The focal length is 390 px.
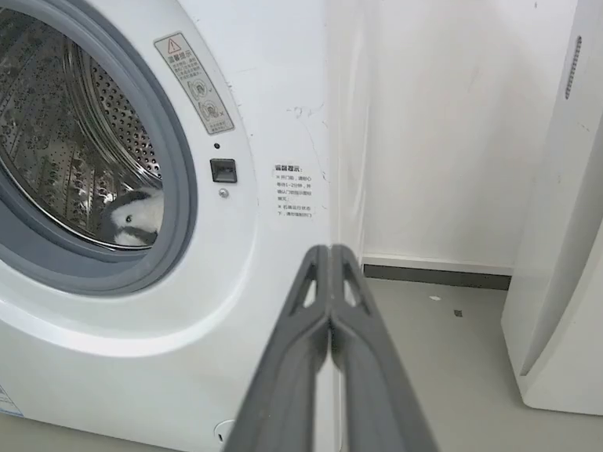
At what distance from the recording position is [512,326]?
27.23 inches

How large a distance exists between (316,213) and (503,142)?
595 mm

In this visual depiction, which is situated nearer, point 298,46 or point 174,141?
point 298,46

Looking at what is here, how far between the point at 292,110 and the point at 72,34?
19.3 cm

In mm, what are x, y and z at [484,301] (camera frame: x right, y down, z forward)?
(426, 178, 872)

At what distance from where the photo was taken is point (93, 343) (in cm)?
51.0

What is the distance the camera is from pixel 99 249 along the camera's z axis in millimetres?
545

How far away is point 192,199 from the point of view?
381 millimetres

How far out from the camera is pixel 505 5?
0.653 meters

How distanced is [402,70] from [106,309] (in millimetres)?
643

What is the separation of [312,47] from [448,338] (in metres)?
0.699

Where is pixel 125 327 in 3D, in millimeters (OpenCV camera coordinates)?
(-223, 129, 497)

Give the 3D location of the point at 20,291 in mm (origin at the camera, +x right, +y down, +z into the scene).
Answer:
(-366, 85, 514)

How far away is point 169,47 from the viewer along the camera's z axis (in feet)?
1.021

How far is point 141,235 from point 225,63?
38.0cm

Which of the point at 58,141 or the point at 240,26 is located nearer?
the point at 240,26

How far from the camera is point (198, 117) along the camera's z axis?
335mm

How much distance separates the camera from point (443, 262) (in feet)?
2.959

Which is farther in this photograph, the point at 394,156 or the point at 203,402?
the point at 394,156

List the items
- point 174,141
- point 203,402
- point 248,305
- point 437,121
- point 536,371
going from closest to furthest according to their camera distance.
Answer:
point 174,141, point 248,305, point 203,402, point 536,371, point 437,121

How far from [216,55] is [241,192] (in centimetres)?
11.9

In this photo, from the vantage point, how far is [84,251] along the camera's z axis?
1.792 feet

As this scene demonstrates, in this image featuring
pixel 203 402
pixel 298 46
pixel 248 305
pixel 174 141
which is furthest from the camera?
pixel 203 402
